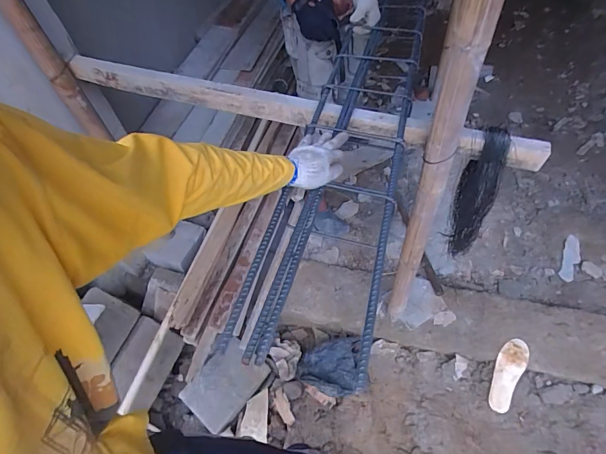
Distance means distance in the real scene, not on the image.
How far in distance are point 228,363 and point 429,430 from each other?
82.7 cm

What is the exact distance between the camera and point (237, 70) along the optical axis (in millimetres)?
2706

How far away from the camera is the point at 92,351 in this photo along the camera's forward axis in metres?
0.359

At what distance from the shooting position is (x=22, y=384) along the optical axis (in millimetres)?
265

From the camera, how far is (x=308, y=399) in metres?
1.548

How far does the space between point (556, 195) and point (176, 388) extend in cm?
213.8

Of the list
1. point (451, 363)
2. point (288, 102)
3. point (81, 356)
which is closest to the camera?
point (81, 356)

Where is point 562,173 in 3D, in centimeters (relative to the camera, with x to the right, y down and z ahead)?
(145.8, -30.3, 214.5)

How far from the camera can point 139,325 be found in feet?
5.249

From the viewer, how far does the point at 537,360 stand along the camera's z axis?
1.465 meters

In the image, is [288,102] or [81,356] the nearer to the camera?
[81,356]

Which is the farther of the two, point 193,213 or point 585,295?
point 585,295

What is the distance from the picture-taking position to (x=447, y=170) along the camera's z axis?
850mm

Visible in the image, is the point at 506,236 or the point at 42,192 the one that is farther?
the point at 506,236

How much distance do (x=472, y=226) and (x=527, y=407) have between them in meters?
0.825

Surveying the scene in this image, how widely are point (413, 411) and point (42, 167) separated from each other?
1506mm

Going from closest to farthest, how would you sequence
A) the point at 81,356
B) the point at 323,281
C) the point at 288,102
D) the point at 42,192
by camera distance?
the point at 42,192
the point at 81,356
the point at 288,102
the point at 323,281

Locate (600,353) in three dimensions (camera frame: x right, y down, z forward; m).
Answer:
(1.124, 0.475, 1.456)

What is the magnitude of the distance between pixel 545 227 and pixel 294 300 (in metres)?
1.316

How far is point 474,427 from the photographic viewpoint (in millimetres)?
1389

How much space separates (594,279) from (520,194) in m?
0.526

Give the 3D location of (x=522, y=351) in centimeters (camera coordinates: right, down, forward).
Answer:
(84.3, 47.5, 147.4)

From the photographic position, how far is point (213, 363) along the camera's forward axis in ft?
5.342
